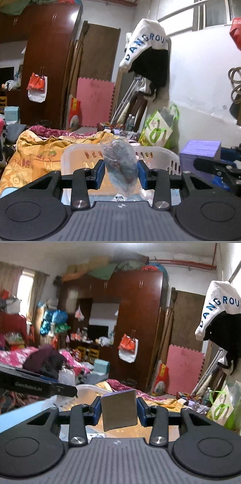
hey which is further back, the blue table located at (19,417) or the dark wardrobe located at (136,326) the dark wardrobe
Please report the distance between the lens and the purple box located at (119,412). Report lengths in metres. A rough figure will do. 0.1 meters
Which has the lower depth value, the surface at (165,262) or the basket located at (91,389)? the basket located at (91,389)
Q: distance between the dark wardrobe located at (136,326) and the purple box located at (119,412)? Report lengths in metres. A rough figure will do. 2.4 meters
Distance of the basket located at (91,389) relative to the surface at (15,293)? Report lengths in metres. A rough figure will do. 3.6 meters
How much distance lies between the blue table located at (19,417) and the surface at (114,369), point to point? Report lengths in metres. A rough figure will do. 2.4 meters
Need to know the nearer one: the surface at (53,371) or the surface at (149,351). the surface at (53,371)
